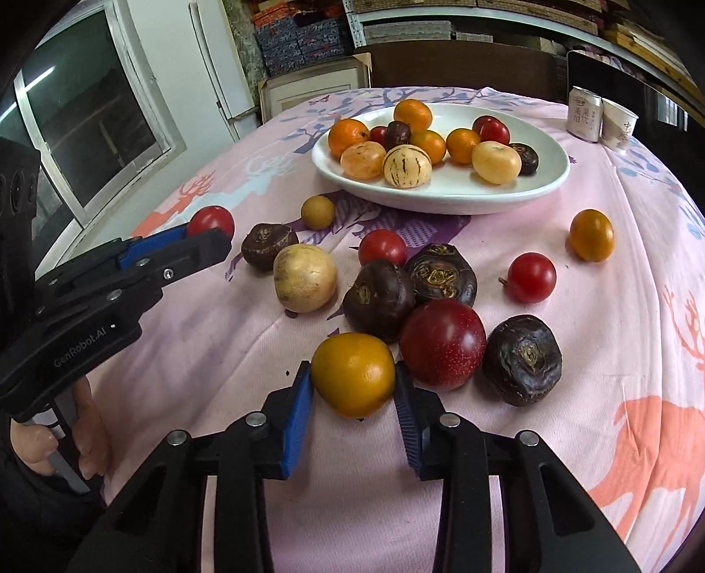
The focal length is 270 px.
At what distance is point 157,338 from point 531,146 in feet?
1.317

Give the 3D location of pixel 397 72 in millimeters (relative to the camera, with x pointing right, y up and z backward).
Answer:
(187, 1003, -871)

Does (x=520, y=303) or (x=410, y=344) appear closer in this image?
(x=410, y=344)

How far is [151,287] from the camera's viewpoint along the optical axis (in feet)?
0.289

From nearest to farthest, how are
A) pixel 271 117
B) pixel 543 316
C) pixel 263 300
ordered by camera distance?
pixel 543 316, pixel 263 300, pixel 271 117

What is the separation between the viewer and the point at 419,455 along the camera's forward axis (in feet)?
0.223

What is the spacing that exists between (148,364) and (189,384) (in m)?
0.054

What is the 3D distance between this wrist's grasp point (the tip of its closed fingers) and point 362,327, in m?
0.024

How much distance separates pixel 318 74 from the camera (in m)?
0.961

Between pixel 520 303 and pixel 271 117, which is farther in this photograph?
pixel 271 117

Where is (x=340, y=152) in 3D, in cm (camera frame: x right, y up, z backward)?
(-1.4, 14.6, -24.0)

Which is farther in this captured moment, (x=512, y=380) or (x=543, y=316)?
(x=543, y=316)

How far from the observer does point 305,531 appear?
8.7 centimetres

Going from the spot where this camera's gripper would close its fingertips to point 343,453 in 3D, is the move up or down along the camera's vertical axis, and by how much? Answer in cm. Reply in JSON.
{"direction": "down", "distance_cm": 3.3}

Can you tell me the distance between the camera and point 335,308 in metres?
0.163

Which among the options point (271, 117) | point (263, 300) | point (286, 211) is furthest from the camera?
point (271, 117)

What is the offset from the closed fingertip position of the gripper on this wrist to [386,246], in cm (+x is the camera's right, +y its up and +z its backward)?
(1.7, 6.6, -1.8)

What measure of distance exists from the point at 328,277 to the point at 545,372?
0.391 ft

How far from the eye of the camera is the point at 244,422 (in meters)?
0.075

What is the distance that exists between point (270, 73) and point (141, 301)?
5.702 feet

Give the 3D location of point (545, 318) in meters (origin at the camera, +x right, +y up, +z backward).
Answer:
(0.109, -0.010, -0.127)

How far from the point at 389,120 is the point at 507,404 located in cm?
34.0

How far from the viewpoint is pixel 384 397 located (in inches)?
4.08

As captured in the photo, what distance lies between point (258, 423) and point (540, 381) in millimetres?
110

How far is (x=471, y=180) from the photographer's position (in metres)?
0.205

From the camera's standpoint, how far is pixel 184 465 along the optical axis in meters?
0.054

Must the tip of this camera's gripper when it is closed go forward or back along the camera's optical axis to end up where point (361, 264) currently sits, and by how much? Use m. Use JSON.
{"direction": "forward", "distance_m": 0.031}
